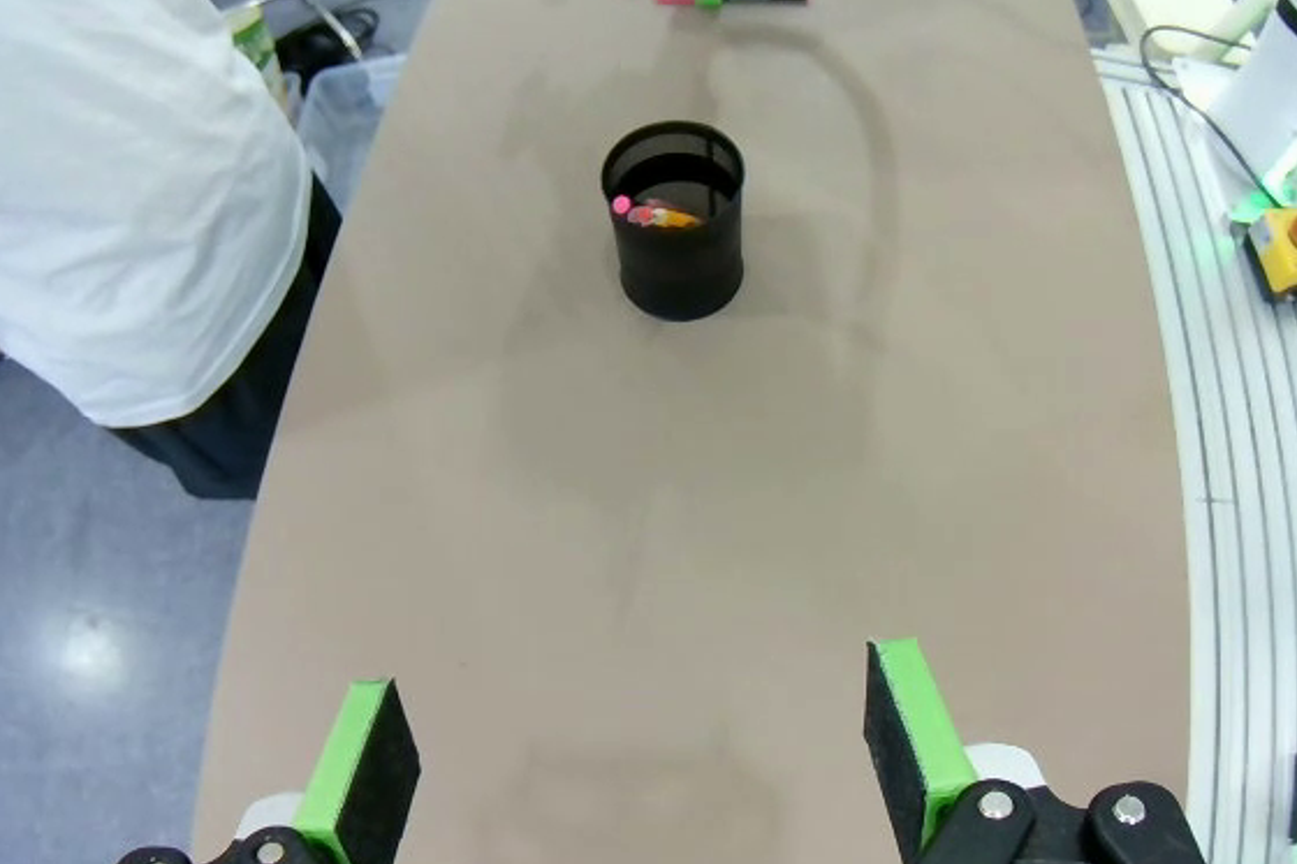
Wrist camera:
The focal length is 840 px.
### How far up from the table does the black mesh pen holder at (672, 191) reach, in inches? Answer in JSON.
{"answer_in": 4.3}

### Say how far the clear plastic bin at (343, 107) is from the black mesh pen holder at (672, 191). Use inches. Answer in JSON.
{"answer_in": 64.9}

